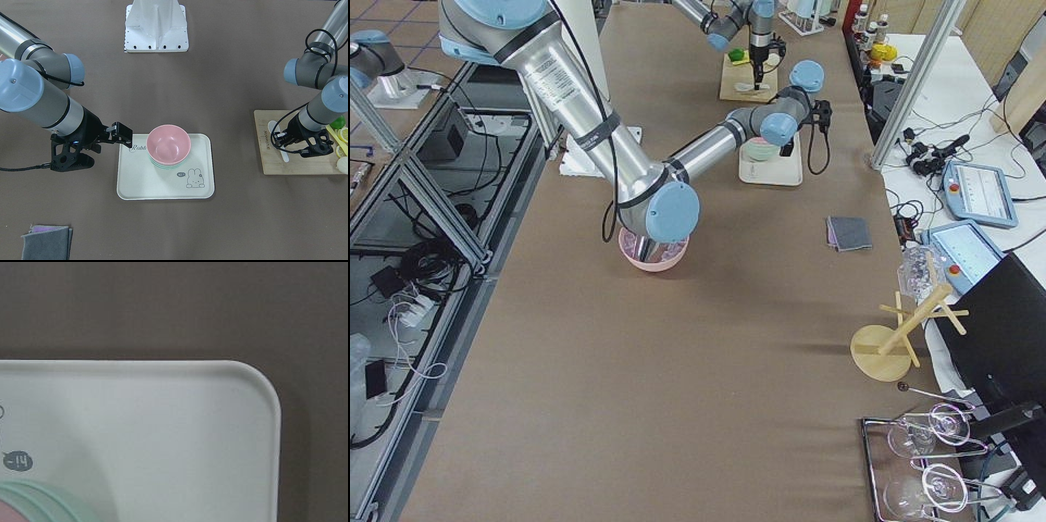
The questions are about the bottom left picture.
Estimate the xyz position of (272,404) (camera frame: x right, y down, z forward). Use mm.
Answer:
(61, 8, 317)

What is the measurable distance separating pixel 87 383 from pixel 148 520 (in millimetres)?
108

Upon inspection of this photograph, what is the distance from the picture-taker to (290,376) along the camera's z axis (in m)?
0.318

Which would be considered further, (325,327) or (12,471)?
(12,471)

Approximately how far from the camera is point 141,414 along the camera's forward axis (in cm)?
35.3

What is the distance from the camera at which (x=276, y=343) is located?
321mm

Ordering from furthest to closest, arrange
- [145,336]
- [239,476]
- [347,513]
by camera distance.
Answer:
[145,336], [239,476], [347,513]

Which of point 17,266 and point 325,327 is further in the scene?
point 17,266

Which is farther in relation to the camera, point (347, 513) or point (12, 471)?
point (12, 471)

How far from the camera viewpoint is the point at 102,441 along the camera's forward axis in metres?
0.364

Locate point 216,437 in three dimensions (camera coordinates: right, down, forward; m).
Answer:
(0.028, 0.030, 0.334)

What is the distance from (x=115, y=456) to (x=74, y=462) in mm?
35

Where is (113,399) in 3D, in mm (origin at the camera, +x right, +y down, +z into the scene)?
(-44, 5, 360)

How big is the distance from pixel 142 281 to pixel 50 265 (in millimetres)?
78

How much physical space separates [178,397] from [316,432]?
0.092 m

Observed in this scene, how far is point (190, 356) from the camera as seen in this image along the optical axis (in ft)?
1.119

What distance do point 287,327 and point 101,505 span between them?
7.12 inches

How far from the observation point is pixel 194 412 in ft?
1.112

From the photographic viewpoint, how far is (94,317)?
36.6 centimetres

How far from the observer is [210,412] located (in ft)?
1.099

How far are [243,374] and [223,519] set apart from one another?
0.316 feet

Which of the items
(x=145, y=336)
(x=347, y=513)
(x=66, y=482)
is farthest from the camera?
(x=66, y=482)

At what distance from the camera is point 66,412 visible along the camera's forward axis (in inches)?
14.74
